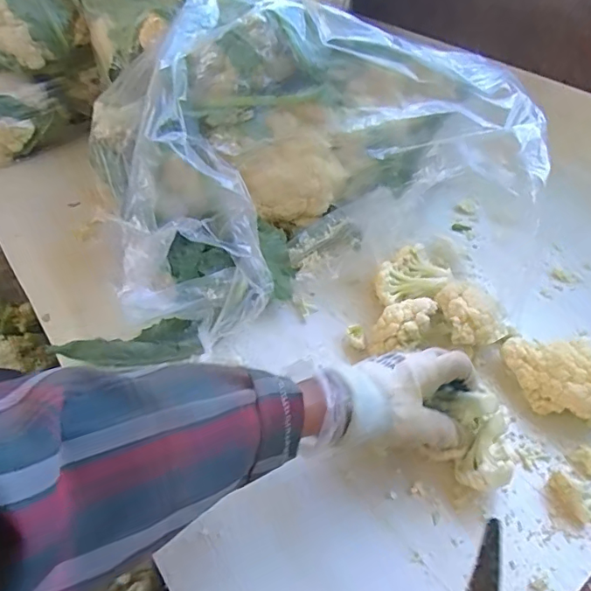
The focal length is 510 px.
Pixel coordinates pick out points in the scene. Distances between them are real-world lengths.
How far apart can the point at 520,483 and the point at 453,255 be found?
1.044 feet

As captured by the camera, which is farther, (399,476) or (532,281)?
(532,281)

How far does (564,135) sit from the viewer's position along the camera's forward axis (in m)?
0.843

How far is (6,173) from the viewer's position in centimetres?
89.3

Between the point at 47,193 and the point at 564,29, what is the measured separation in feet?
3.002

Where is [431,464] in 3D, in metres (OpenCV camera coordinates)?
(0.124, 0.154, 0.465)

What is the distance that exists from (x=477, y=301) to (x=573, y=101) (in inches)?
20.13

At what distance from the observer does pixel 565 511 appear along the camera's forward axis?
434mm

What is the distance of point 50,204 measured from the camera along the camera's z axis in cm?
84.5

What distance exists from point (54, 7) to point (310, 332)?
69.1 centimetres

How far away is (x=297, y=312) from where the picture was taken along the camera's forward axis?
62.8 centimetres

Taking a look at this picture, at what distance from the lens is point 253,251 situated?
57.6 centimetres

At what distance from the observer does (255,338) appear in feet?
1.974

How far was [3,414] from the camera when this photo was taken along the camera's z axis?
27.5 cm

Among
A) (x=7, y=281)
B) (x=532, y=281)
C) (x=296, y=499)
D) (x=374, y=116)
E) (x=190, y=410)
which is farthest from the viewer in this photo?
(x=7, y=281)

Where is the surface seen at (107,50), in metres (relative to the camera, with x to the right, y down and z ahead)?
(-0.309, -0.405, 0.845)

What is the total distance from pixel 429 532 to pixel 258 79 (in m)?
0.523

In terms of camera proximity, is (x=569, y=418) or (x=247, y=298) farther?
(x=247, y=298)

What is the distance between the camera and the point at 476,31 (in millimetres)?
925

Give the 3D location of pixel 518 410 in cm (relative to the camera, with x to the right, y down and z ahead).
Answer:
(23.0, 11.8, 51.6)

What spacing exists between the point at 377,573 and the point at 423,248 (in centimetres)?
35.9

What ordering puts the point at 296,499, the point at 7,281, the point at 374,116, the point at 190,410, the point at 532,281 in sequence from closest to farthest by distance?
the point at 190,410
the point at 296,499
the point at 374,116
the point at 532,281
the point at 7,281

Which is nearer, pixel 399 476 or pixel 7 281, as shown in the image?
pixel 399 476
